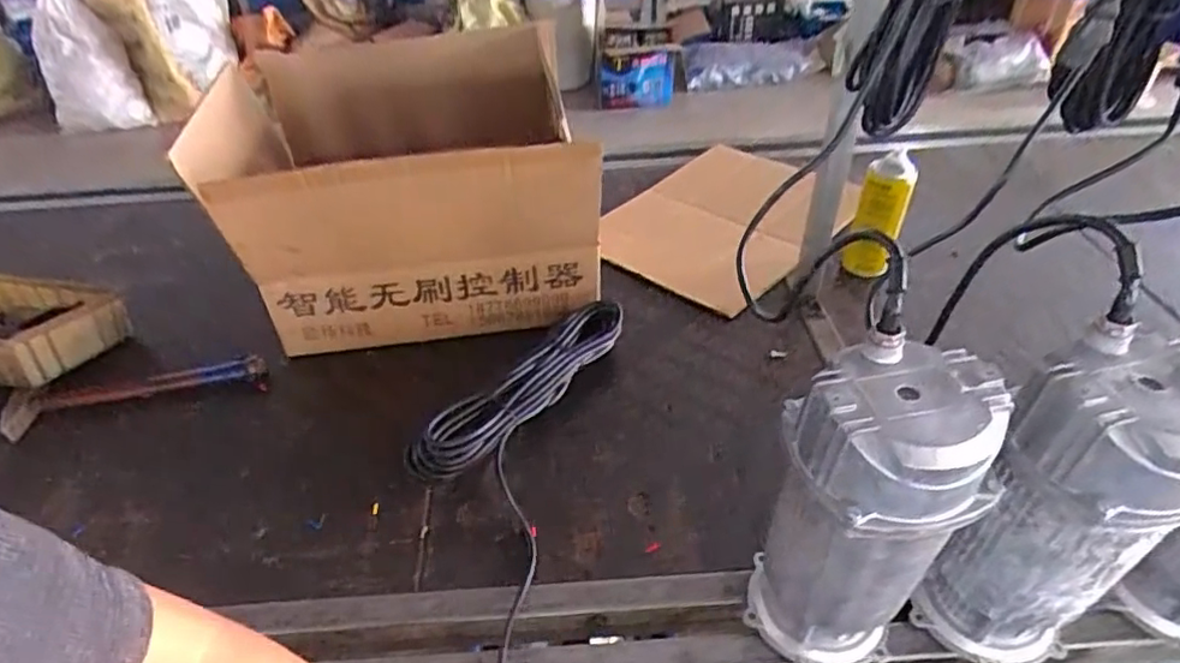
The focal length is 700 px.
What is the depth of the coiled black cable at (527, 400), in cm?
84.7
